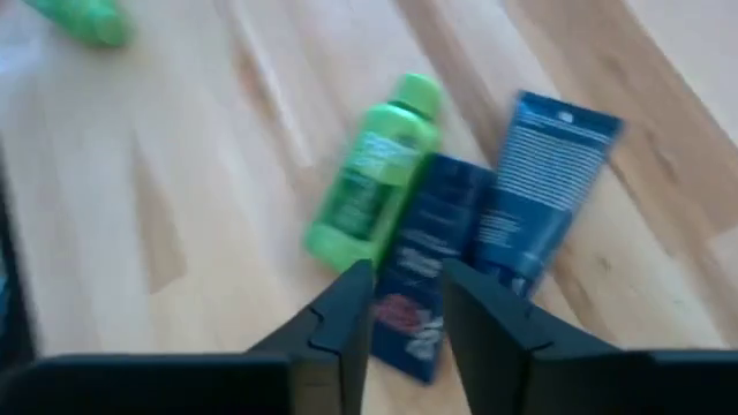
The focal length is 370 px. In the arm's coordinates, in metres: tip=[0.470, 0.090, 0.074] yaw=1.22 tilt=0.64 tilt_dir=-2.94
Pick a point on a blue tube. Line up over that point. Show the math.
Blue tube: pixel (562, 136)
Going straight down, the gripper lands at: (455, 269)
Gap right in the image ≈ 0.049 m
Gap up in the image ≈ 0.057 m
Image right, in the arm's axes = (cos(yaw), sin(yaw)) = (cos(1.22), sin(1.22)) = (0.344, 0.939)
Image up, in the arm's axes = (-sin(yaw), cos(yaw)) = (-0.939, 0.344)
Move = gap right × image right + gap up × image up = 0.049 × (0.344, 0.939) + 0.057 × (-0.939, 0.344) = (-0.037, 0.066) m
New position = tip + move = (0.470, 0.090) + (-0.037, 0.066) = (0.433, 0.156) m
Distance to move = √((-0.037)² + 0.066²) = 0.076 m
Lined up already (within 0.02 m)? 0.076 ≥ 0.02, so no
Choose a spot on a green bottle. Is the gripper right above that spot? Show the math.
Green bottle: pixel (349, 232)
Going straight down, the gripper lands at: (455, 269)
Gap right in the image ≈ -0.042 m
Gap up in the image ≈ 0.016 m
Image right, in the arm's axes = (cos(yaw), sin(yaw)) = (cos(1.22), sin(1.22)) = (0.344, 0.939)
Image up, in the arm's axes = (-sin(yaw), cos(yaw)) = (-0.939, 0.344)
Move = gap right × image right + gap up × image up = -0.042 × (0.344, 0.939) + 0.016 × (-0.939, 0.344) = (-0.029, -0.034) m
New position = tip + move = (0.470, 0.090) + (-0.029, -0.034) = (0.441, 0.056) m
Distance to move = √((-0.029)² + (-0.034)²) = 0.045 m
Lined up (within 0.02 m)? 0.045 ≥ 0.02, so no
